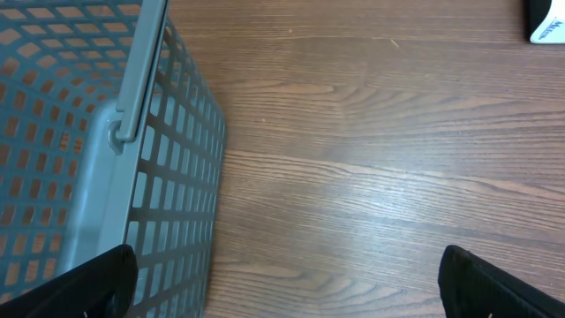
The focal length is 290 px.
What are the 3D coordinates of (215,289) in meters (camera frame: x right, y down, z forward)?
(-0.101, 0.191, 0.422)

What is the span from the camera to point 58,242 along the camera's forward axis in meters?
0.43

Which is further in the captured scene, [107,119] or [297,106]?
[107,119]

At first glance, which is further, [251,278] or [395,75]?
[395,75]

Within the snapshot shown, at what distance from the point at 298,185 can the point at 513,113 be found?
32.7 cm

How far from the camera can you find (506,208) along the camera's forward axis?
1.261 ft

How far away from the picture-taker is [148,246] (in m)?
0.24

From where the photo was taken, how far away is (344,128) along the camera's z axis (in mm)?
441

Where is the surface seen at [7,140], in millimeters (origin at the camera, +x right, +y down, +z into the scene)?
(-340, -24, 349)

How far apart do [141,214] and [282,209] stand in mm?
232

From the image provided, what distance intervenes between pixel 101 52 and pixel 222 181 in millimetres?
239

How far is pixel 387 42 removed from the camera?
46.1cm

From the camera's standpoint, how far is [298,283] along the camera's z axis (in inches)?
15.95

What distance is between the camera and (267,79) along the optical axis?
47.9cm

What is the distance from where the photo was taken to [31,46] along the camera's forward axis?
36.1cm

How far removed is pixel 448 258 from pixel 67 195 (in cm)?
53.6

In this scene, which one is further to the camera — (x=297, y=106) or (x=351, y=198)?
(x=297, y=106)
